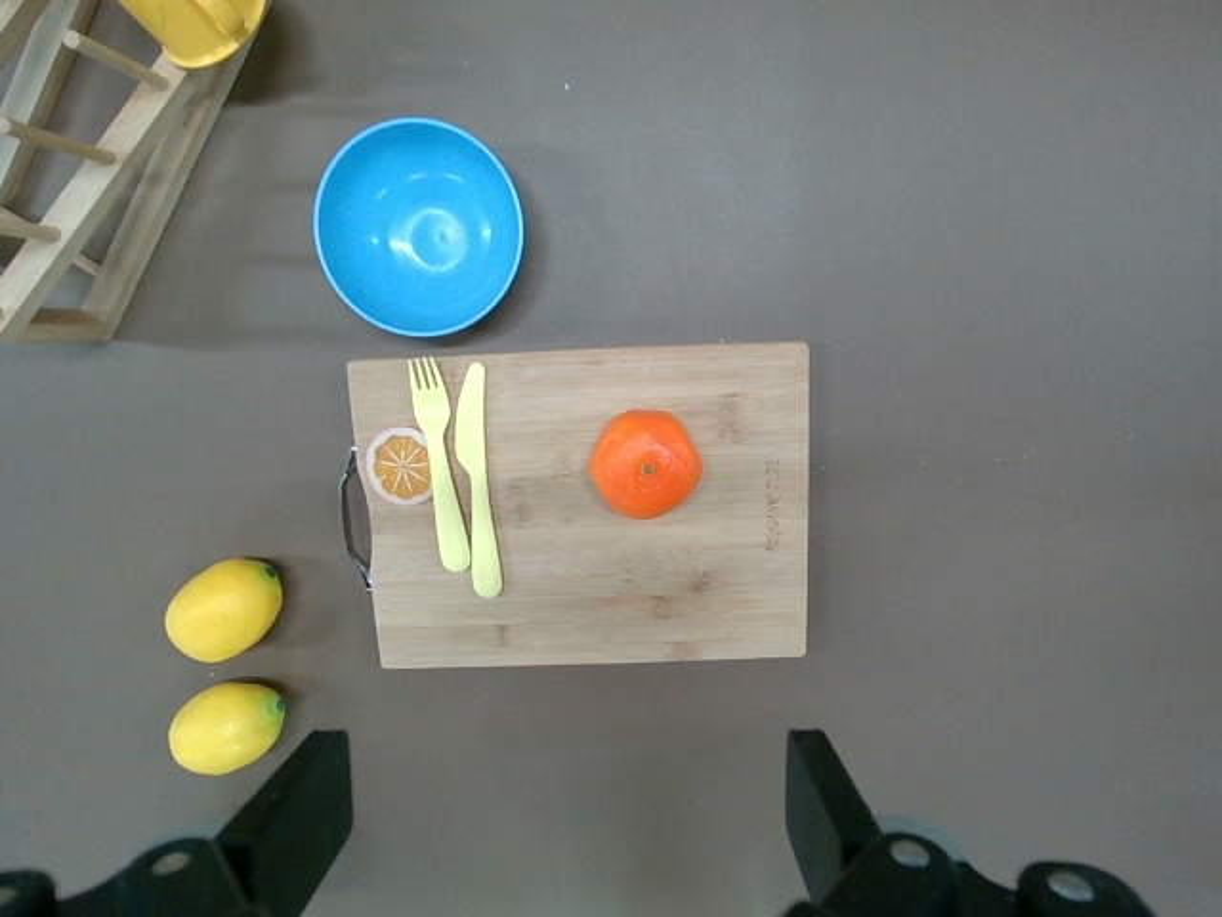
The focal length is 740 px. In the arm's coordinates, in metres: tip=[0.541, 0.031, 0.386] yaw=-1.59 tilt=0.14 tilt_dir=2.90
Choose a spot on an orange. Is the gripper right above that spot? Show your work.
Orange: pixel (646, 467)
Spot straight below the gripper: (615, 451)
Gap right in the image ≈ 0.020 m
Gap up in the image ≈ -0.011 m
Image right, in the arm's axes = (cos(yaw), sin(yaw)) = (cos(-1.59), sin(-1.59)) = (-0.019, -1.000)
Image up, in the arm's axes = (-sin(yaw), cos(yaw)) = (1.000, -0.019)
Move = gap right * image right + gap up * image up = 0.020 * (-0.019, -1.000) + (-0.011) * (1.000, -0.019) = (-0.011, -0.020) m
Target = tip + move = (0.541, 0.031) + (-0.011, -0.020) = (0.530, 0.011) m
Distance to move = sqrt((-0.011)^2 + (-0.020)^2) = 0.023 m
Lined up (within 0.02 m)? 0.023 >= 0.02, so no
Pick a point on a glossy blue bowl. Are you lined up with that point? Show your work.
Glossy blue bowl: pixel (417, 209)
Spot straight below the gripper: (615, 451)
Gap right in the image ≈ -0.133 m
Gap up in the image ≈ 0.159 m
Image right, in the arm's axes = (cos(yaw), sin(yaw)) = (cos(-1.59), sin(-1.59)) = (-0.019, -1.000)
Image up, in the arm's axes = (-sin(yaw), cos(yaw)) = (1.000, -0.019)
Move = gap right * image right + gap up * image up = -0.133 * (-0.019, -1.000) + 0.159 * (1.000, -0.019) = (0.162, 0.130) m
Target = tip + move = (0.541, 0.031) + (0.162, 0.130) = (0.703, 0.161) m
Distance to move = sqrt(0.162^2 + 0.130^2) = 0.208 m
Lined up (within 0.02 m)? 0.208 >= 0.02, so no
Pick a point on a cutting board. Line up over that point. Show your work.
Cutting board: pixel (701, 581)
Spot straight below the gripper: (615, 451)
Gap right in the image ≈ 0.060 m
Gap up in the image ≈ -0.112 m
Image right, in the arm's axes = (cos(yaw), sin(yaw)) = (cos(-1.59), sin(-1.59)) = (-0.019, -1.000)
Image up, in the arm's axes = (-sin(yaw), cos(yaw)) = (1.000, -0.019)
Move = gap right * image right + gap up * image up = 0.060 * (-0.019, -1.000) + (-0.112) * (1.000, -0.019) = (-0.113, -0.058) m
Target = tip + move = (0.541, 0.031) + (-0.113, -0.058) = (0.428, -0.027) m
Distance to move = sqrt((-0.113)^2 + (-0.058)^2) = 0.127 m
Lined up already (within 0.02 m)? 0.127 >= 0.02, so no
